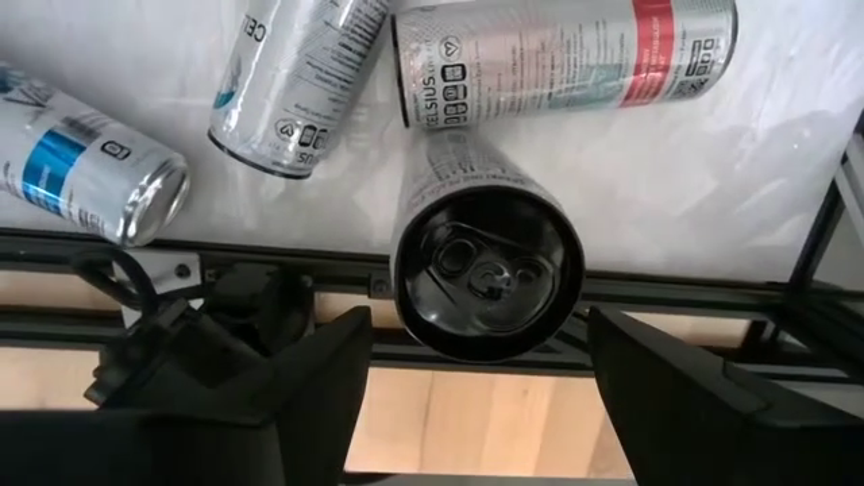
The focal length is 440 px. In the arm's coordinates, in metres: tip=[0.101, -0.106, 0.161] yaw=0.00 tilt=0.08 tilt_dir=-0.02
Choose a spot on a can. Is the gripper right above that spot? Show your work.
Can: pixel (485, 270)
Spot straight below the gripper: (466, 293)
Offset right in the image ≈ 0.005 m
Offset up in the image ≈ 0.007 m
Image right, in the arm's axes = (cos(yaw), sin(yaw)) = (cos(0.00), sin(0.00)) = (1.000, 0.000)
Image up, in the arm's axes = (-sin(yaw), cos(yaw)) = (0.000, 1.000)
Move = offset right × image right + offset up × image up = 0.005 × (1.000, 0.000) + 0.007 × (0.000, 1.000) = (0.005, 0.007) m
New position = tip + move = (0.101, -0.106) + (0.005, 0.007) = (0.106, -0.099) m
Distance to move = √(0.005² + 0.007²) = 0.009 m
Lined up (within 0.02 m)? 0.009 < 0.02, so yes
